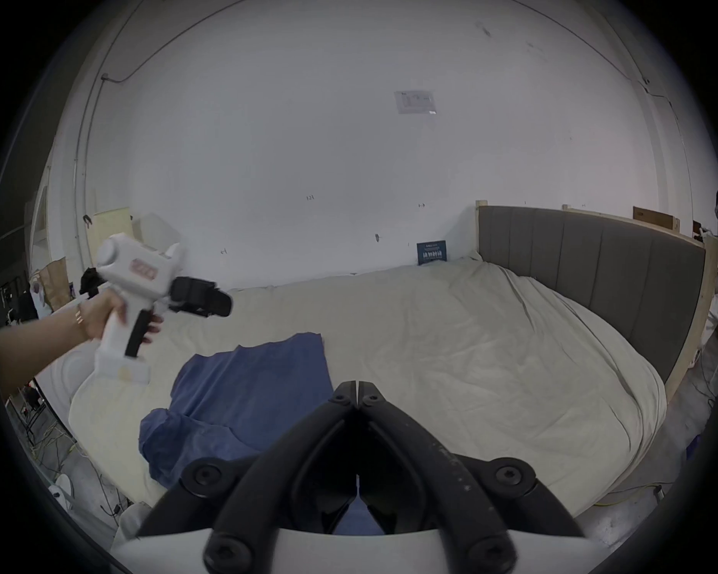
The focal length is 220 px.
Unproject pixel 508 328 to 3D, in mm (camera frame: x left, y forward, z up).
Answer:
(-389, 476, -107)

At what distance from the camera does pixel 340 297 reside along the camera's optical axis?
87.9cm

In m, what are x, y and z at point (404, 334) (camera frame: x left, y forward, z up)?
(-0.118, 0.554, -0.125)

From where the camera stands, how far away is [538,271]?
23.72 inches

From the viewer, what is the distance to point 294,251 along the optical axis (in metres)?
1.23

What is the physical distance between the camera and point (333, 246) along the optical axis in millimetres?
1215

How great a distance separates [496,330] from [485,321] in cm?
5.4

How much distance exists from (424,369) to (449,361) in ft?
0.20

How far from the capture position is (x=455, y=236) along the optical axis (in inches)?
46.45

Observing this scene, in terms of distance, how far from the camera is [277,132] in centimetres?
99.3

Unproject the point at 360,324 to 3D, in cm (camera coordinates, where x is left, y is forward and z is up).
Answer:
(-0.4, 64.1, -11.2)

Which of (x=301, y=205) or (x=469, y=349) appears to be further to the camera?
(x=301, y=205)

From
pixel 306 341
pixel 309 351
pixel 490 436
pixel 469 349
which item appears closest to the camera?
pixel 490 436

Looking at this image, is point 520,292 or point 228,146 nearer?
point 520,292

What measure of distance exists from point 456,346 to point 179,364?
31.96 inches

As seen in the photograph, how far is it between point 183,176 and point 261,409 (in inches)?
62.05

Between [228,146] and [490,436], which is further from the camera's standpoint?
[228,146]

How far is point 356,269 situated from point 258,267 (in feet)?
2.00

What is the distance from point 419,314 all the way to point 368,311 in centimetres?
16.9

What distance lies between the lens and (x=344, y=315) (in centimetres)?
71.5

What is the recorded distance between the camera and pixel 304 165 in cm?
106.5

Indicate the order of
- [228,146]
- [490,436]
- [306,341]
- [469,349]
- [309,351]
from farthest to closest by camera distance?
[228,146]
[306,341]
[309,351]
[469,349]
[490,436]

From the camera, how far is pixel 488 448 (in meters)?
0.23
